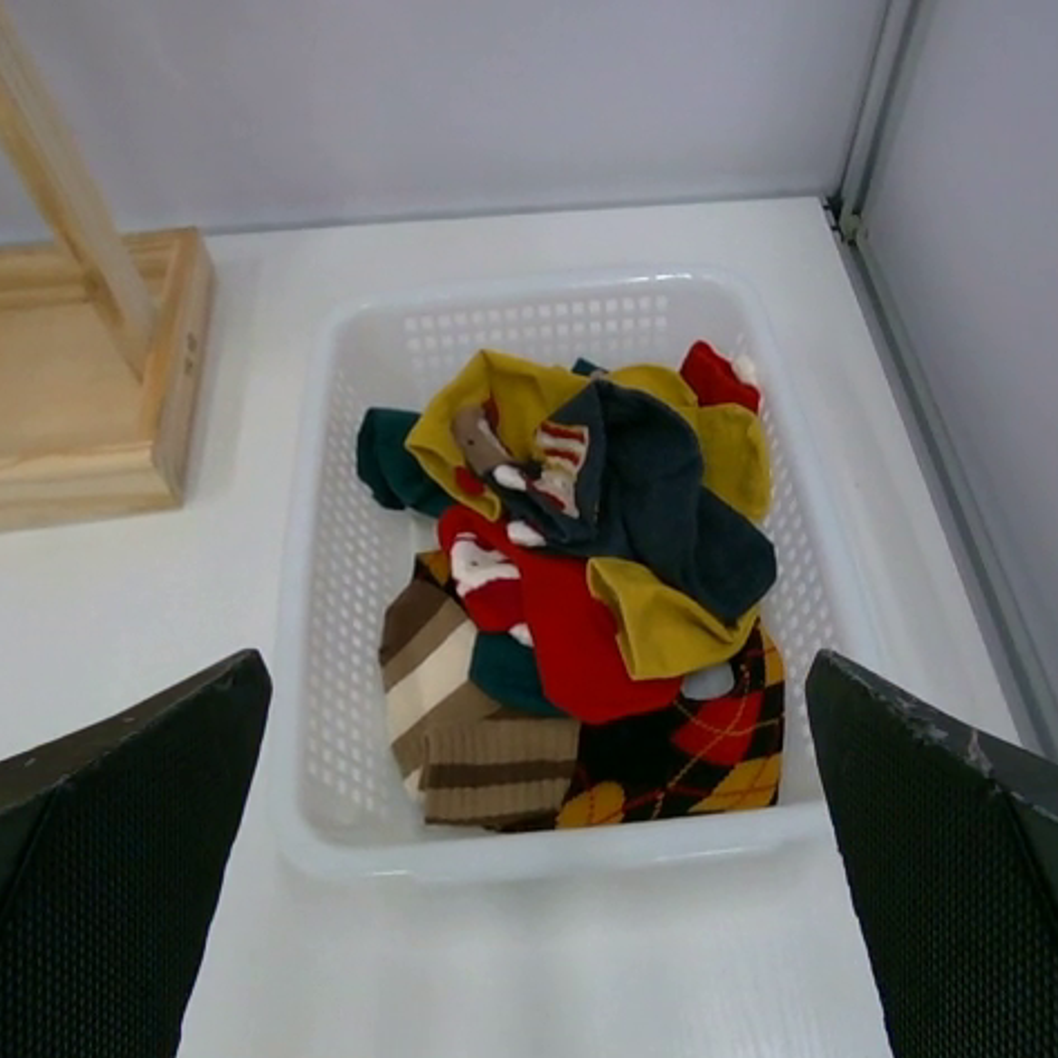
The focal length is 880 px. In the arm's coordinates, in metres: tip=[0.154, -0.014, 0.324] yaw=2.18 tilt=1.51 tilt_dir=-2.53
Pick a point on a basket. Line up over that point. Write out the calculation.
Basket: pixel (388, 352)
Going straight down, the gripper lands at: (570, 994)
Gap right in the image ≈ -0.107 m
Gap up in the image ≈ 0.349 m
Image right, in the arm's axes = (cos(yaw), sin(yaw)) = (cos(2.18), sin(2.18)) = (-0.572, 0.820)
Image up, in the arm's axes = (-sin(yaw), cos(yaw)) = (-0.820, -0.572)
Move = gap right * image right + gap up * image up = -0.107 * (-0.572, 0.820) + 0.349 * (-0.820, -0.572) = (-0.225, -0.287) m
Target = tip + move = (0.154, -0.014) + (-0.225, -0.287) = (-0.071, -0.301) m
Distance to move = sqrt((-0.225)^2 + (-0.287)^2) = 0.365 m
Lined up already (within 0.02 m)? 0.365 >= 0.02, so no
